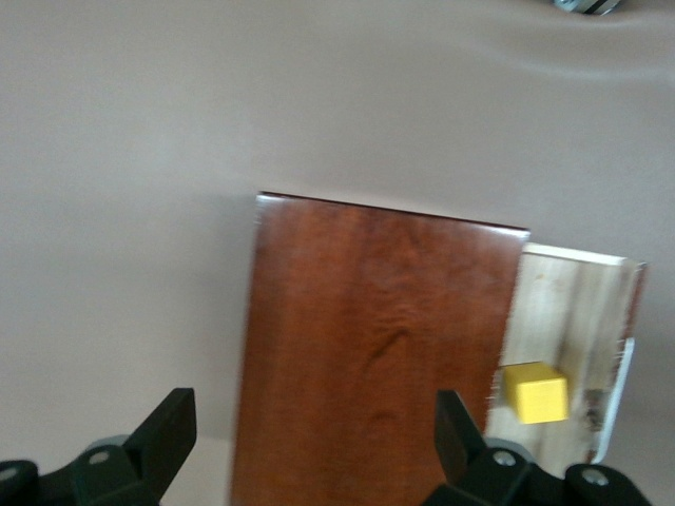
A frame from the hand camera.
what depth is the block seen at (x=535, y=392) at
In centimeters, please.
The distance from the camera to the block seen at (x=535, y=392) is 45.1 centimeters.
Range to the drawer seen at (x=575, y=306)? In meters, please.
The drawer seen at (x=575, y=306) is at a depth of 0.477 meters.
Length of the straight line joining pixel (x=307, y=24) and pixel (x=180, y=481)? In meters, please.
The distance from pixel (x=307, y=24) to pixel (x=180, y=481) is 0.738 meters.
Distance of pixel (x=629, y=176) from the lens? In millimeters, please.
Pixel (x=629, y=176) is at a depth of 571 millimeters.
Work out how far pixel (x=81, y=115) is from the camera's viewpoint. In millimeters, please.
Pixel (x=81, y=115) has a depth from the camera of 607 millimeters.
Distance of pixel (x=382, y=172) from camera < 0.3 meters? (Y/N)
N
